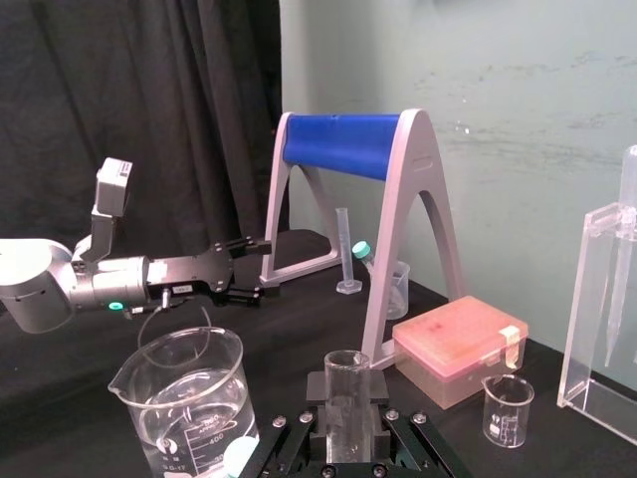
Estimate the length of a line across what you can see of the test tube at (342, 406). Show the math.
True size ≈ 1.8 cm
Opposite edges: (326, 407), (372, 406)
Size in the image = √((372 - 326)² + (407 - 406)²) = 46 px
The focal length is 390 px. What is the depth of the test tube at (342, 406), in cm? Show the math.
Depth = focal length × true size / size in the image = 390 × 1.8 / 46 = 15.3 cm
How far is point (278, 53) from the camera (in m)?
1.166
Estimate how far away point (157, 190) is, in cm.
123.3
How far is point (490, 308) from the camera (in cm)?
43.8
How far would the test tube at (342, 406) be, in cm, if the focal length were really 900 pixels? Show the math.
Depth = focal length × true size / size in the image = 900 × 1.8 / 46 = 35.2 cm
